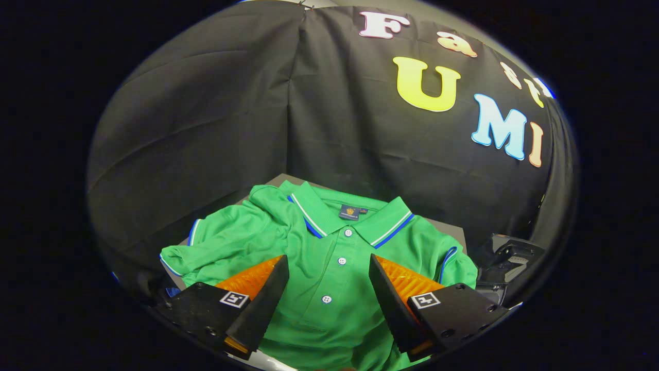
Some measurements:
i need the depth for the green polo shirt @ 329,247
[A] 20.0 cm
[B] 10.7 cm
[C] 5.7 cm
A
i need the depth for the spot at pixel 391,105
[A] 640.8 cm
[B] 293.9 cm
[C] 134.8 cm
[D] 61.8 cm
D
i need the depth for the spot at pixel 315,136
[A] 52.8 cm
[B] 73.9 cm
B
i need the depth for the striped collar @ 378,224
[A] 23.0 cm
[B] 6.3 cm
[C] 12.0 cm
A
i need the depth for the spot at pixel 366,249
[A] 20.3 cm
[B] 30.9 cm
A
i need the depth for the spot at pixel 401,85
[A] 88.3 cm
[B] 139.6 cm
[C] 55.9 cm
C
